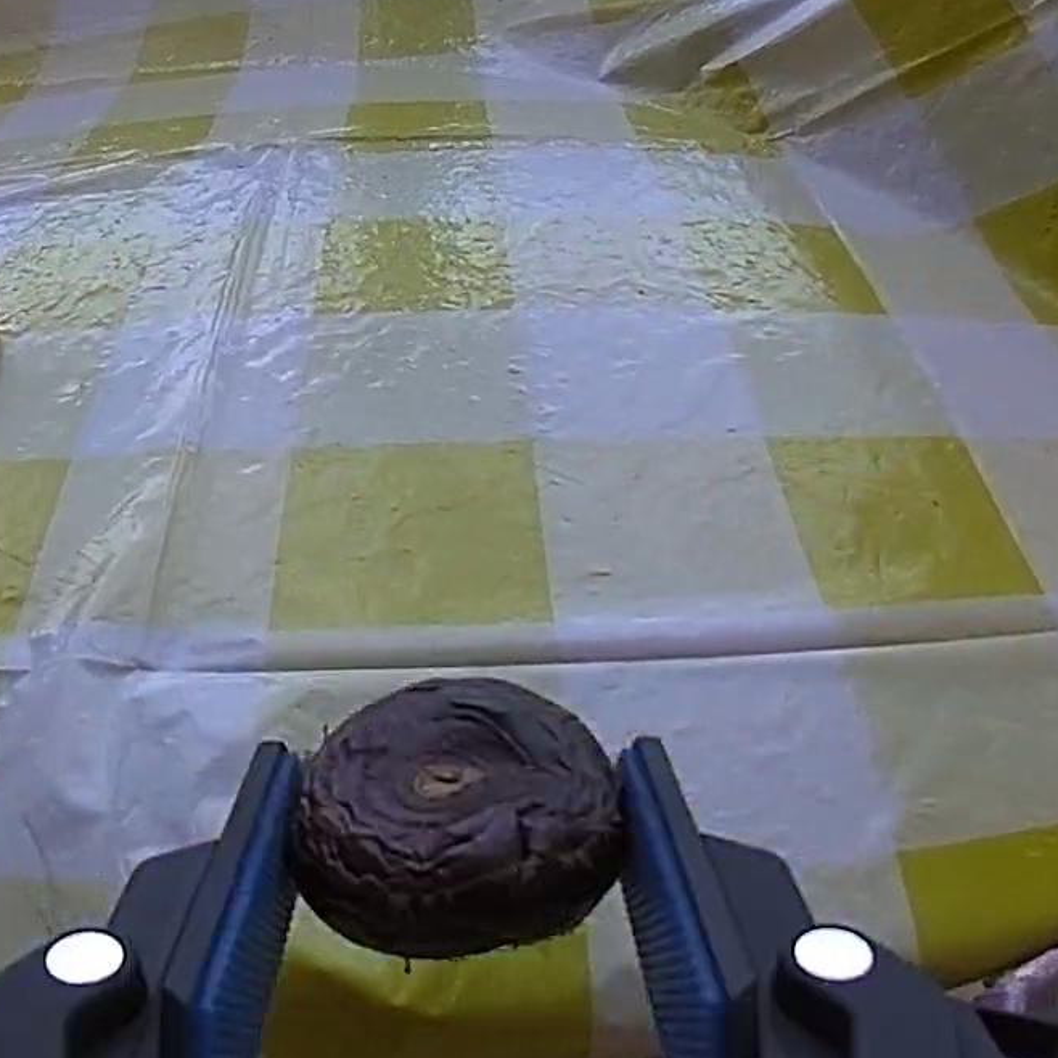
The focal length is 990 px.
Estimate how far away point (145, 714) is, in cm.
18.1
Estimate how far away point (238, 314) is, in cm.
27.5
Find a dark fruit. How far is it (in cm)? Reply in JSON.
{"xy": [454, 807], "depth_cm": 10.6}
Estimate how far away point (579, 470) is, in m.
0.229
